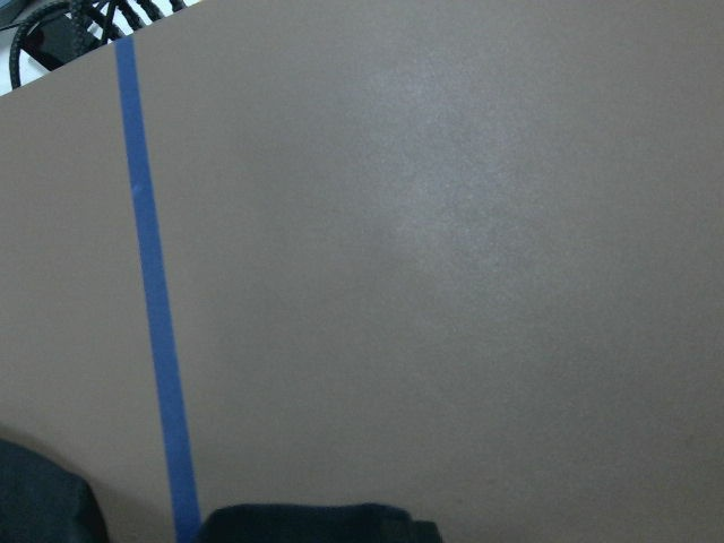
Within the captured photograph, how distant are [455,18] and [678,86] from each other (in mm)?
87

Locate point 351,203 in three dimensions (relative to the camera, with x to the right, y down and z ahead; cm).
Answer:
(-0.5, -2.5, 19.8)

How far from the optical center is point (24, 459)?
0.197 meters

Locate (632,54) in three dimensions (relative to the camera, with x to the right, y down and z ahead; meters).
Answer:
(0.097, -0.078, 0.188)

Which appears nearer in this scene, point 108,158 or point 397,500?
point 397,500

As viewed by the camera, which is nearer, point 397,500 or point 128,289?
point 397,500

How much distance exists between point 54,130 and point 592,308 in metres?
0.248

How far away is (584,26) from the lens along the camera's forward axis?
19.6 centimetres

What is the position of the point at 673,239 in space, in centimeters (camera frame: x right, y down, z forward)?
(9.8, -1.0, 16.6)

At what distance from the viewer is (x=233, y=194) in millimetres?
213

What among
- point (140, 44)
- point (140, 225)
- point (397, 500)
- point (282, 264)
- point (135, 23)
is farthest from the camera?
point (135, 23)

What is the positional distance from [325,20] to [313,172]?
0.242 feet

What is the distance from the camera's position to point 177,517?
0.178 metres

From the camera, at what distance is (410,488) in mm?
163

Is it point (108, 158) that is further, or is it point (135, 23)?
point (135, 23)

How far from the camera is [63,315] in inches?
8.48

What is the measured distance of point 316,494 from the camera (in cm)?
16.9

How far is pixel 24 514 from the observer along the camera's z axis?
190 millimetres

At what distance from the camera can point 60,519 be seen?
187mm

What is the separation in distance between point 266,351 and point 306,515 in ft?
0.184

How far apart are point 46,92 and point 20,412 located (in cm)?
15.5

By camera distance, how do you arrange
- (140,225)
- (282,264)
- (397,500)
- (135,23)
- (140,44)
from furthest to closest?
(135,23), (140,44), (140,225), (282,264), (397,500)

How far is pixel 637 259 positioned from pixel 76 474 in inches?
8.24
